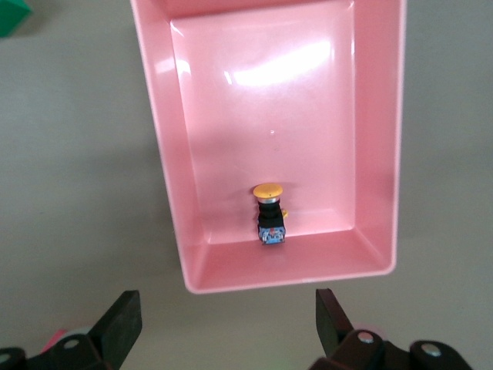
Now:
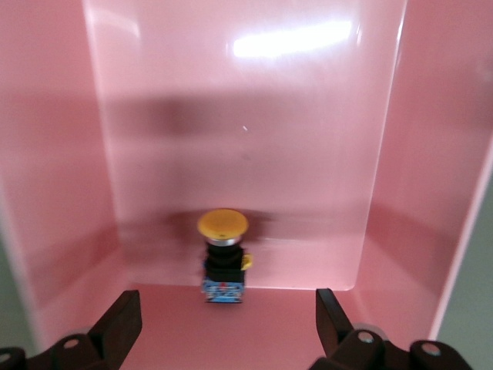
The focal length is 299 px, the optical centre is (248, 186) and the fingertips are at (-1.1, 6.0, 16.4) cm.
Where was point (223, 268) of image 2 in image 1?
[271, 219]
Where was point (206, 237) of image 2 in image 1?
[258, 198]
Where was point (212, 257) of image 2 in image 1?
[264, 212]
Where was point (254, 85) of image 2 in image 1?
[274, 105]
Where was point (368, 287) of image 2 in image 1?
[363, 225]
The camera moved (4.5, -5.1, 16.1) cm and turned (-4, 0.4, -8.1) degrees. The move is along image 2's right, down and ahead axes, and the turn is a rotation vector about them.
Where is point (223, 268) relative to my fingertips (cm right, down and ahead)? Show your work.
Match in image 1: (271, 219)
Lens distortion: small
With the camera's turn undone = (271, 219) rotated by (4, -0.4, 8.1) degrees = (265, 201)
Disparity in y = 201 − 268 = -67 px
Pixels from centre = 201 − 186 = 15 px
Depth = (focal length × move down − pixels from centre × move ahead) / disparity = (299 × (-5.1) − 15 × 16.1) / (-67) = (-1524.9 − 241.5) / (-67) = -1766.4 / (-67) = 26.4 cm
Right of the camera = (x − centre x) × depth / focal length = (223 − 248) × 26.4 / 299 = -2.2 cm
Down from the camera = (y − centre y) × depth / focal length = (268 − 186) × 26.4 / 299 = 7.2 cm
From the fingertips = (right, down, depth) − fingertips = (-2.2, 7.2, 26.4) − (-1.1, 6.0, 16.4) = (-1.1, 1.2, 10.0) cm
Between the fingers? no
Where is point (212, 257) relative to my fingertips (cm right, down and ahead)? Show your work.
Match in image 1: (264, 212)
Lens distortion: small
With the camera's turn undone = (264, 212) rotated by (4, -0.4, 8.1) degrees = (260, 193)
Disparity in y = 193 − 257 = -64 px
Pixels from centre = 193 − 186 = 7 px
Depth = (focal length × move down − pixels from centre × move ahead) / disparity = (299 × (-5.1) − 7 × 16.1) / (-64) = (-1524.9 − 112.7) / (-64) = -1637.6 / (-64) = 25.6 cm
Right of the camera = (x − centre x) × depth / focal length = (212 − 248) × 25.6 / 299 = -3.1 cm
Down from the camera = (y − centre y) × depth / focal length = (257 − 186) × 25.6 / 299 = 6.1 cm
From the fingertips = (right, down, depth) − fingertips = (-3.1, 6.1, 25.6) − (-1.1, 6.0, 16.4) = (-2.0, 0.1, 9.2) cm
Between the fingers? no
